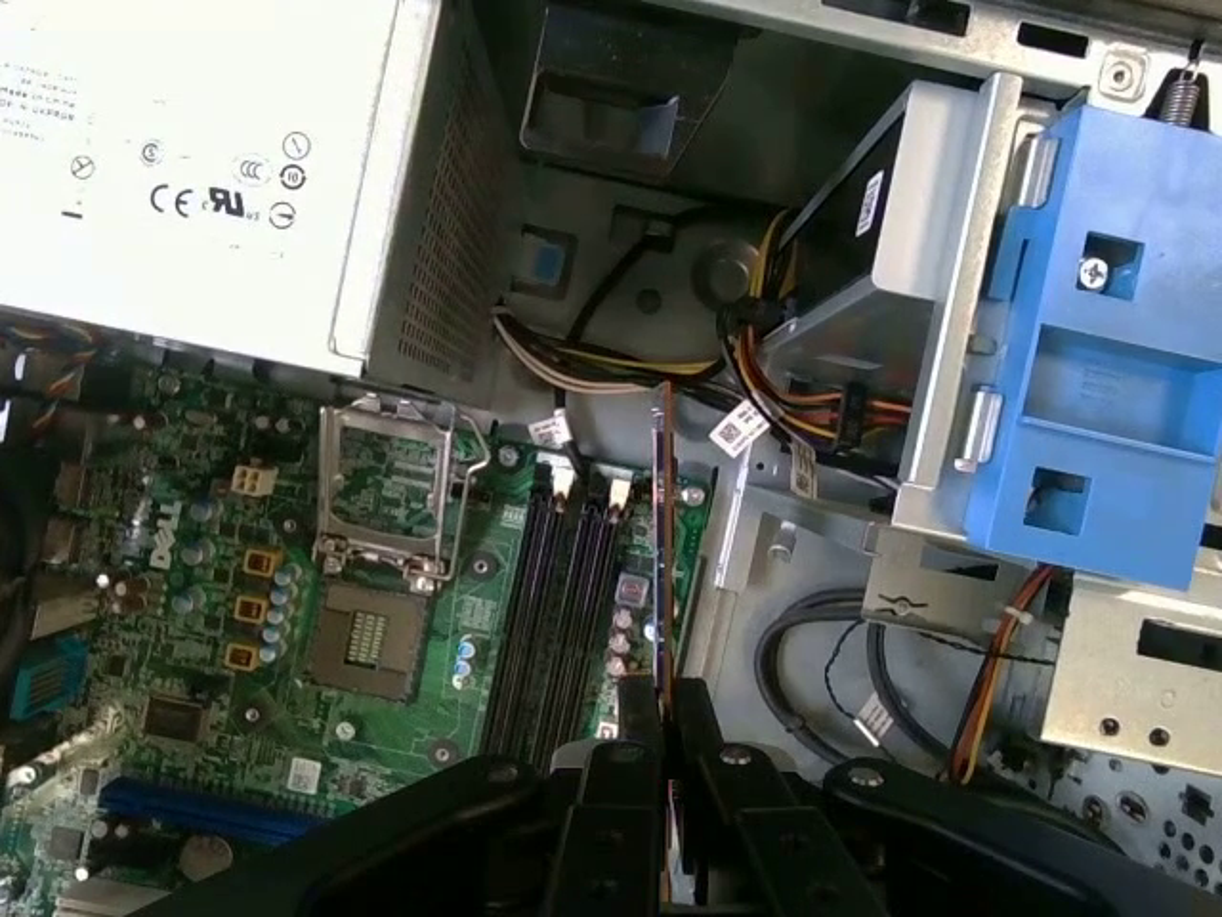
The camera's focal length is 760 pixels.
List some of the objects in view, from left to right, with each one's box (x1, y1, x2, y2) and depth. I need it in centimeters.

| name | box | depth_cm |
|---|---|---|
| white power supply unit | [0, 0, 514, 403] | 14.4 |
| green computer motherboard | [0, 371, 653, 917] | 29.1 |
| multicolored wire bundle | [0, 323, 101, 439] | 23.7 |
| black cable | [0, 493, 36, 711] | 23.6 |
| black RAM slot | [481, 476, 558, 753] | 28.3 |
| multicolored wire bundle | [493, 308, 739, 411] | 28.3 |
| black RAM slot | [498, 502, 563, 757] | 28.6 |
| black RAM slot | [531, 502, 603, 772] | 28.4 |
| black RAM slot | [533, 510, 619, 768] | 28.4 |
| black cable | [554, 206, 718, 474] | 29.5 |
| multicolored wire bundle | [720, 212, 911, 447] | 26.8 |
| black cable | [754, 590, 861, 764] | 29.6 |
| black cable | [867, 623, 951, 760] | 27.6 |
| multicolored wire bundle | [949, 565, 1052, 785] | 25.0 |

